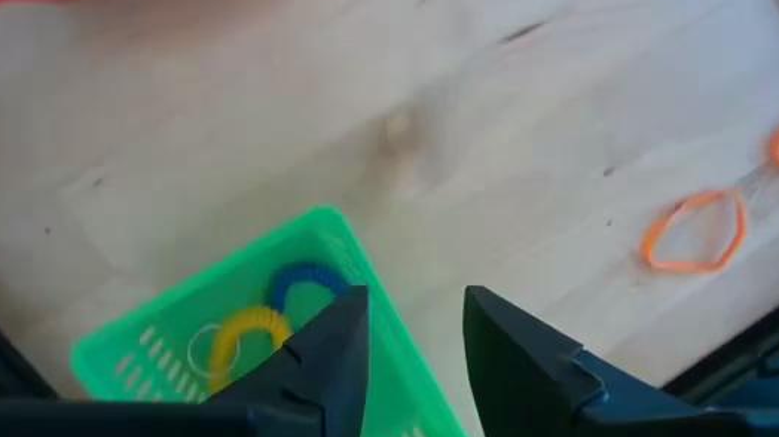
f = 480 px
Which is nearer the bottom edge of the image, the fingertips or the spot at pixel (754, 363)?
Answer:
The spot at pixel (754, 363) is nearer the bottom of the image than the fingertips.
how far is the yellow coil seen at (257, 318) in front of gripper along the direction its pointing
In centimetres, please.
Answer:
That'd be 10.2 cm.
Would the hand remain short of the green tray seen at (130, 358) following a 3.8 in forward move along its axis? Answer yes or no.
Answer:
No
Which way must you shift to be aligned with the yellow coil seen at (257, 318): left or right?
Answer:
Left, judging by the image.
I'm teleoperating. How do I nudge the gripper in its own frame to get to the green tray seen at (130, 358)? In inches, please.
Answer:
You'd move 4.3 in left, 2.6 in down and 2.8 in forward.
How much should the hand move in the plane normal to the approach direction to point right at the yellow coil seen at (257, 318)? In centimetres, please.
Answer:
Go 6.4 cm left and 6.4 cm down.
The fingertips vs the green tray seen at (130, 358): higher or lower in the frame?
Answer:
In the frame, the fingertips appear higher than the green tray seen at (130, 358).
